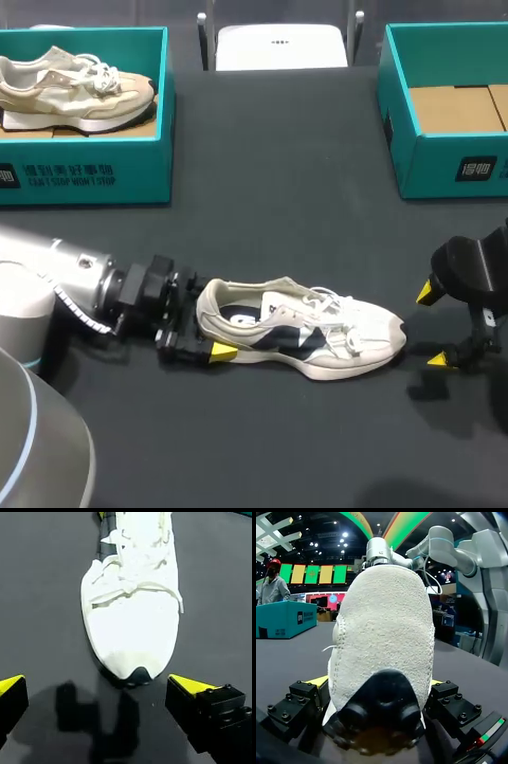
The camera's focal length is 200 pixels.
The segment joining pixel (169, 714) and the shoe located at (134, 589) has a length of 149 mm.
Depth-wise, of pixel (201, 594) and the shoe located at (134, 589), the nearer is the shoe located at (134, 589).
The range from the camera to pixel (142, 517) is 186 mm.
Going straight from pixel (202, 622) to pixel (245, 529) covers 298 mm.
